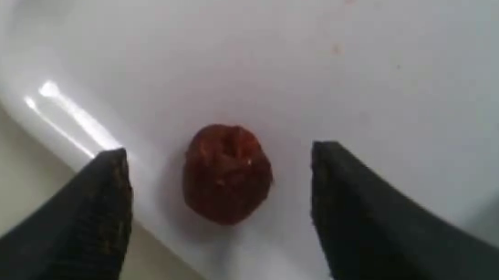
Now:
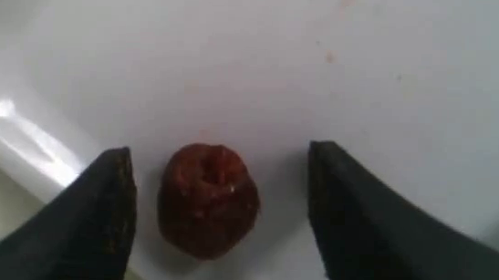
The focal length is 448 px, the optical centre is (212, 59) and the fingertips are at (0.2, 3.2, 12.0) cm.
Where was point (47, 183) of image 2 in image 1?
[84, 158]
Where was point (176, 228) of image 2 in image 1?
[199, 195]
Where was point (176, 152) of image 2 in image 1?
[199, 131]
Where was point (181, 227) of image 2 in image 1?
[204, 194]
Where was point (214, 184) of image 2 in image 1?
[233, 157]
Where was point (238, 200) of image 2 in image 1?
[254, 173]
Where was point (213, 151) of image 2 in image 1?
[231, 131]
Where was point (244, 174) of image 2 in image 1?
[259, 151]
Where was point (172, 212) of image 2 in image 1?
[196, 181]
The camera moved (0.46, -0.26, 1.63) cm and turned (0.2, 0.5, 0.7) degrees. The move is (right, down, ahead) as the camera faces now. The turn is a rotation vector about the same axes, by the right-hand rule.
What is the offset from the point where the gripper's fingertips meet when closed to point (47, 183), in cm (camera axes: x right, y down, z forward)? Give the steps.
In image 1: (84, 158)
Lens distortion: small
Without the rotation = (84, 158) rotated by (-0.2, -0.5, -0.7) degrees = (81, 161)
Parallax in x = 81 - 47 = 34 px
Pixels from centre = 81 - 212 = -131 px
Depth = (focal length * move right - pixels from centre * move ahead) / parallax = (448 * 0.46 - (-131) * 1.63) / 34 = (206.08 - (-213.53)) / 34 = 419.61 / 34 = 12.3 cm
Right of the camera = (x - centre x) * depth / focal length = (47 - 212) * 12.3 / 448 = -4.5 cm
Down from the camera = (y - centre y) * depth / focal length = (183 - 59) * 12.3 / 448 = 3.4 cm
Offset = (right, down, depth) - fingertips = (-4.5, 3.4, 12.3) - (0.2, 3.2, 12.0) = (-4.7, 0.2, 0.3) cm
Would the fingertips close on that exact spot? maybe
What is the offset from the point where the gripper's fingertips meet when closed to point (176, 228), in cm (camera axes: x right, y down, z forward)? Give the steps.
In image 1: (199, 195)
Lens distortion: small
Without the rotation = (199, 195) rotated by (-0.2, -0.5, -0.7) degrees = (197, 197)
Parallax in y = 197 - 228 = -31 px
Pixels from centre = 197 - 59 = 138 px
Depth = (focal length * move down - pixels from centre * move ahead) / parallax = (448 * (-0.26) - 138 * 1.63) / (-31) = (-116.48 - 224.94) / (-31) = -341.42 / (-31) = 11.0 cm
Right of the camera = (x - centre x) * depth / focal length = (176 - 212) * 11.0 / 448 = -0.9 cm
Down from the camera = (y - centre y) * depth / focal length = (228 - 59) * 11.0 / 448 = 4.1 cm
Offset = (right, down, depth) - fingertips = (-0.9, 4.1, 11.0) - (0.2, 3.2, 12.0) = (-1.1, 0.9, -1.0) cm
Would the fingertips close on that exact spot? yes
